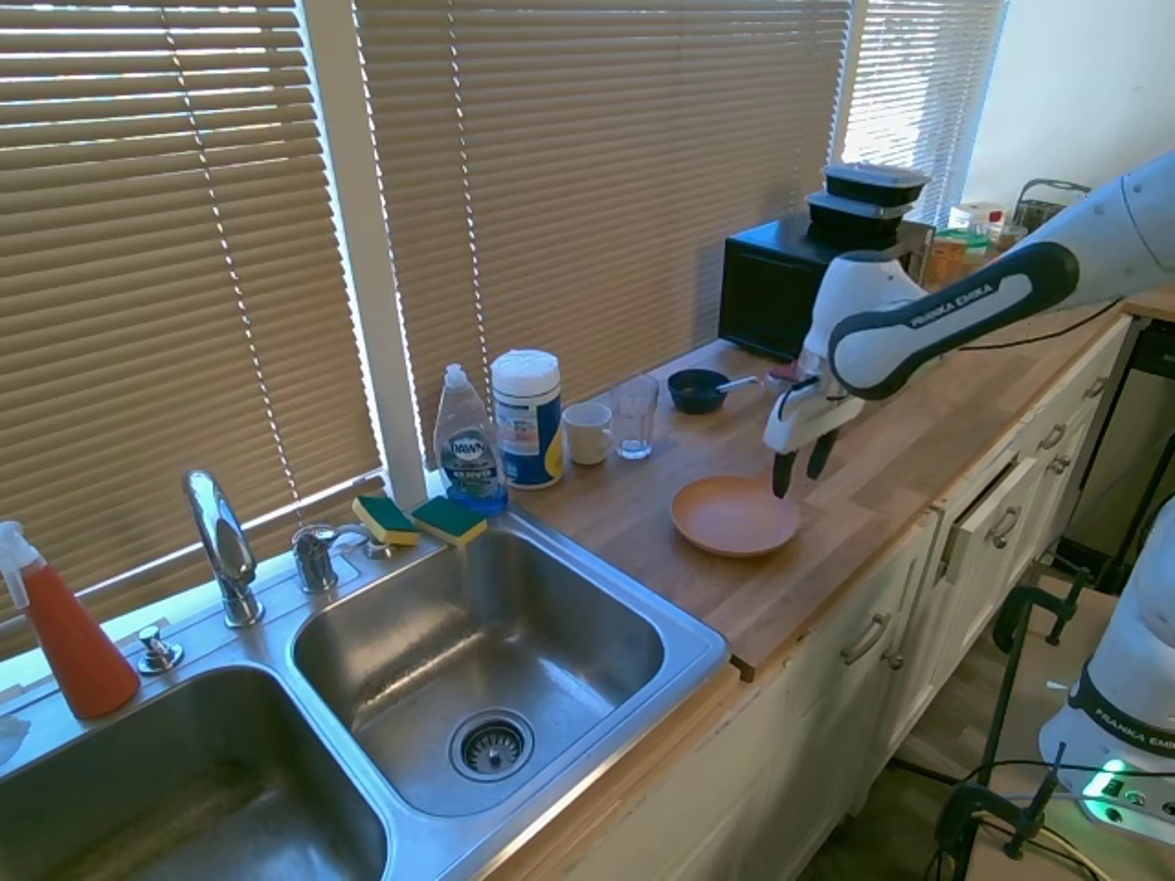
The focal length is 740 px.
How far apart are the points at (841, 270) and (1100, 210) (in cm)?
27.0
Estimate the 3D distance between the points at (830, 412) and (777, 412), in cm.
11.0
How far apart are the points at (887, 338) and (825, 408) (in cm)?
21.9
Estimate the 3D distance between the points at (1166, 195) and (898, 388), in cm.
27.8
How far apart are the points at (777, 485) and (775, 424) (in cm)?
12.7
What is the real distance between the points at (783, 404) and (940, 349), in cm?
21.7
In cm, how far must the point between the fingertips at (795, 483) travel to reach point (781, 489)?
5.3
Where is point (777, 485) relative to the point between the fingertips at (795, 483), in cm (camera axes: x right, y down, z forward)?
-3.7, 0.0, -3.9
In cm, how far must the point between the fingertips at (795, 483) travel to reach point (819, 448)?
6.2
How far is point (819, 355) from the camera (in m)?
0.938
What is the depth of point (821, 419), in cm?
99.6
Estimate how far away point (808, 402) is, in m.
0.947
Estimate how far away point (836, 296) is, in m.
0.897
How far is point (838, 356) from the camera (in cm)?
82.5
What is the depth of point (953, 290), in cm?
73.6
